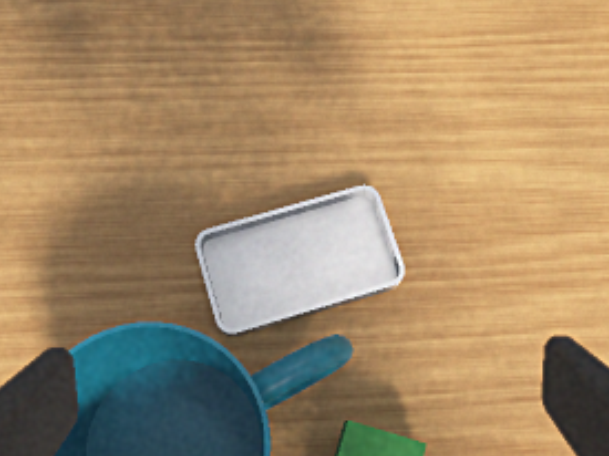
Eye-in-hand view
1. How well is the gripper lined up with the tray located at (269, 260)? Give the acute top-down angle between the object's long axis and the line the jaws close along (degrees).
16 degrees
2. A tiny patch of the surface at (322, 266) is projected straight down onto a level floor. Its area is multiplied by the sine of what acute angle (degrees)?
90 degrees
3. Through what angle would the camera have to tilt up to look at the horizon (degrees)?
74 degrees
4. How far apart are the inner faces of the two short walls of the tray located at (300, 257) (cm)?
7.1 cm
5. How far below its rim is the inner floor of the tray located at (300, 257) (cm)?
0.8 cm
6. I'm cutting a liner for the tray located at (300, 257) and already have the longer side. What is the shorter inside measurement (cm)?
3.9 cm
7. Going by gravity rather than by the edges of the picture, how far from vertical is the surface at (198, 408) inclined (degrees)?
90 degrees
